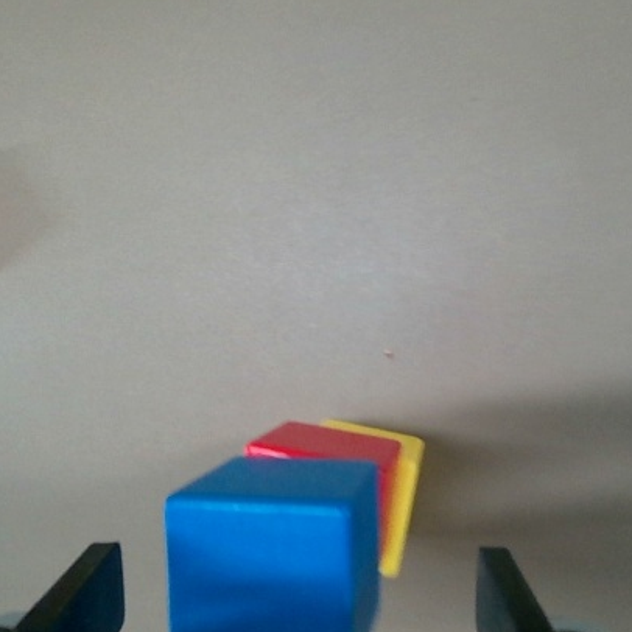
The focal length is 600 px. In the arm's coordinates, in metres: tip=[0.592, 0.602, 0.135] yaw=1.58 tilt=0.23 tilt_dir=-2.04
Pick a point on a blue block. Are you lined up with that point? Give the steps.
Blue block: pixel (263, 589)
Where the gripper would land: (306, 562)
Error right in the image ≈ -0.002 m
Error up in the image ≈ 0.005 m (as if seen from straight overhead; perspective puts the point's pixel below the landing spot)
Image right, in the arm's axes = (cos(yaw), sin(yaw)) = (cos(1.58), sin(1.58)) = (-0.009, 1.000)
Image up, in the arm's axes = (-sin(yaw), cos(yaw)) = (-1.000, -0.009)
Move = error right * image right + error up * image up = -0.002 * (-0.009, 1.000) + 0.005 * (-1.000, -0.009) = (-0.005, -0.002) m
Goal = tip + move = (0.592, 0.602) + (-0.005, -0.002) = (0.587, 0.600) m
Distance to move = sqrt((-0.005)^2 + (-0.002)^2) = 0.005 m
Lined up (within 0.02 m)? 0.005 < 0.02, so yes
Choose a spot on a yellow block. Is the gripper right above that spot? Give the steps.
Yellow block: pixel (403, 497)
Where the gripper would land: (306, 562)
Error right in the image ≈ 0.016 m
Error up in the image ≈ -0.006 m (as if seen from straight overhead; perspective puts the point's pixel above the landing spot)
Image right, in the arm's axes = (cos(yaw), sin(yaw)) = (cos(1.58), sin(1.58)) = (-0.009, 1.000)
Image up, in the arm's axes = (-sin(yaw), cos(yaw)) = (-1.000, -0.009)
Move = error right * image right + error up * image up = 0.016 * (-0.009, 1.000) + (-0.006) * (-1.000, -0.009) = (0.006, 0.016) m
Goal = tip + move = (0.592, 0.602) + (0.006, 0.016) = (0.598, 0.618) m
Distance to move = sqrt(0.006^2 + 0.016^2) = 0.017 m
Lined up (within 0.02 m)? 0.017 < 0.02, so yes
